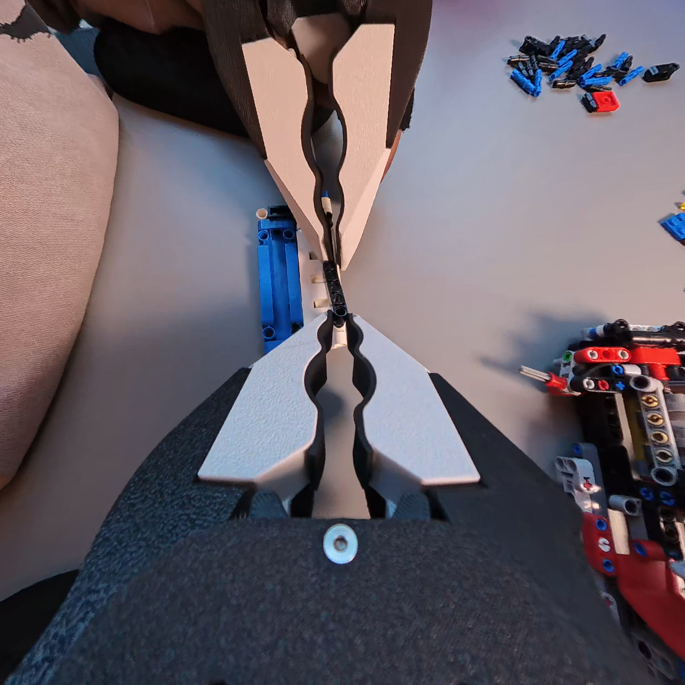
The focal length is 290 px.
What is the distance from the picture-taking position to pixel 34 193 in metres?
0.151

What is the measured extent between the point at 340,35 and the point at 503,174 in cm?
14.4

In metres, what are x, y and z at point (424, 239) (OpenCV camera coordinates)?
(0.056, -0.070, 0.195)

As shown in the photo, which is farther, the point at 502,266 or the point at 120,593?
the point at 502,266

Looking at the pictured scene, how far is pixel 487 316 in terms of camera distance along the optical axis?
18.2 centimetres

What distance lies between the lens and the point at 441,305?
183 millimetres

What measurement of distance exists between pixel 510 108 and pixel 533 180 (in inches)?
2.76

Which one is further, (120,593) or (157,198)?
(157,198)

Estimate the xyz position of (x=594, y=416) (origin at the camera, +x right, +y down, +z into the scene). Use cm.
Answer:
(13.4, 4.0, 15.3)

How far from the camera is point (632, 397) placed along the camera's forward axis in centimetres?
14.8

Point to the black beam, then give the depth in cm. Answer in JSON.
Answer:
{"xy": [335, 293], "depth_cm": 15.0}

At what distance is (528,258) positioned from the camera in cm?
19.3

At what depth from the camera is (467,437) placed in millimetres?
73

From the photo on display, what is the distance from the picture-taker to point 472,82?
9.25 inches

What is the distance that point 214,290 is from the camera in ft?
0.594

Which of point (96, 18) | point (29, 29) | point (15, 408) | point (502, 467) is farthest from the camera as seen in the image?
point (96, 18)

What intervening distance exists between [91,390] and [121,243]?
0.095 m

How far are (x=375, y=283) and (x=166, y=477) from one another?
15.2cm
